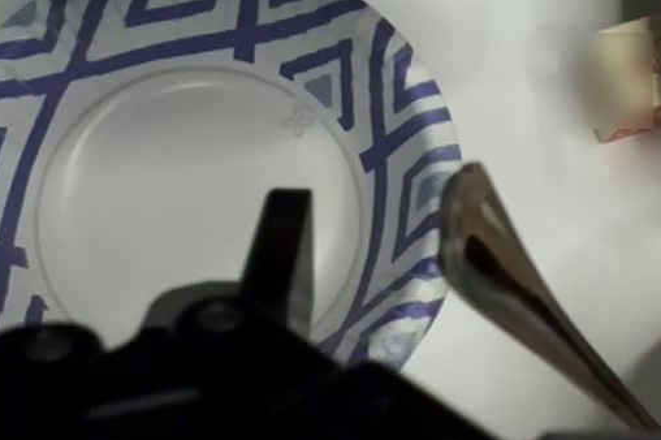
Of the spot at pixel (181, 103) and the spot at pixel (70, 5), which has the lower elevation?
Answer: The spot at pixel (181, 103).
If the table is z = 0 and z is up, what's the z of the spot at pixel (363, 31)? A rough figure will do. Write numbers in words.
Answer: Four centimetres.
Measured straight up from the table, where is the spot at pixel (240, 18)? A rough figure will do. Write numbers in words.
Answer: Two centimetres.
